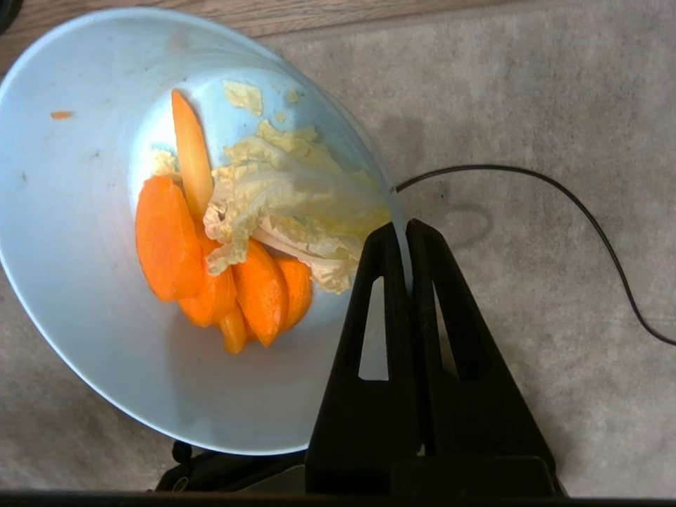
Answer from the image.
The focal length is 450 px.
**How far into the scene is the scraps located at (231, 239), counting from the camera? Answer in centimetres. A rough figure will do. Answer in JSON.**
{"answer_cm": 14}

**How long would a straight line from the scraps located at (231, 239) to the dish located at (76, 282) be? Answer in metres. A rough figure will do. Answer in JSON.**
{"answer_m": 0.05}

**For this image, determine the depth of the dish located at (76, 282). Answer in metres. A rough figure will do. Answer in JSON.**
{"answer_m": 0.14}

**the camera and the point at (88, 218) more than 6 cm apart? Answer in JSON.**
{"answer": true}

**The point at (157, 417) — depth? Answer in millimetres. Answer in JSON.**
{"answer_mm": 141}

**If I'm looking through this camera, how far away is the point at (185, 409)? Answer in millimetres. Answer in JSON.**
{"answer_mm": 146}

